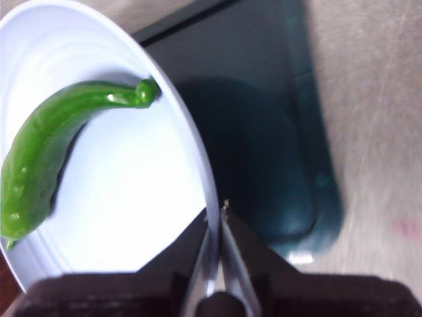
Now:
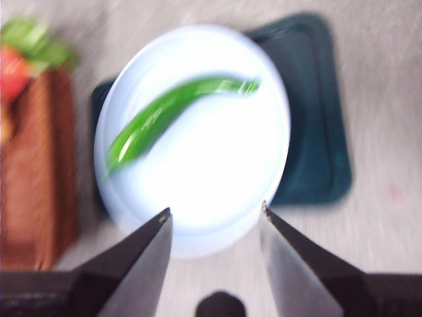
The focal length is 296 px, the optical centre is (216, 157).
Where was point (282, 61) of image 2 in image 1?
[236, 41]
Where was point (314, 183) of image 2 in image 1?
[290, 214]
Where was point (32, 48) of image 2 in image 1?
out of view
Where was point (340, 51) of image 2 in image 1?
[315, 20]
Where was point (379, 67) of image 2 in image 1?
[374, 39]
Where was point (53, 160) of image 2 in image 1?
out of view
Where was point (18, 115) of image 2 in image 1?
out of view
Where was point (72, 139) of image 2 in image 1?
hidden
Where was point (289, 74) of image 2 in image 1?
[246, 59]
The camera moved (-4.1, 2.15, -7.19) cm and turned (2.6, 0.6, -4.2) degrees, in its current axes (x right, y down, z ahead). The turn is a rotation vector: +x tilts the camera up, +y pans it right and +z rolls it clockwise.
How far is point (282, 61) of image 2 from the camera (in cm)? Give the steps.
Match in image 1: (236, 41)
Lens distortion: small
Without the rotation = (236, 41) rotated by (-2.6, -0.6, 4.2) degrees = (240, 58)
Disparity in x = 240 - 282 = -42 px
Pixels from centre = 240 - 216 = 24 px
Depth = (focal length * move right - pixels from centre * move ahead) / disparity = (296 * (-4.1) - 24 * (-7.19)) / (-42) = (-1213.6 - (-172.56)) / (-42) = -1041.04 / (-42) = 24.8 cm
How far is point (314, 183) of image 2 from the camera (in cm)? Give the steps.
Match in image 1: (290, 214)
Lens distortion: small
Without the rotation = (290, 214) rotated by (-2.6, -0.6, 4.2) degrees = (283, 233)
Disparity in y = 233 - 183 = 50 px
Pixels from centre = 233 - 157 = 76 px
Depth = (focal length * move down - pixels from centre * move ahead) / disparity = (296 * 2.15 - 76 * (-7.19)) / 50 = (636.4 - (-546.44)) / 50 = 1182.84 / 50 = 23.7 cm
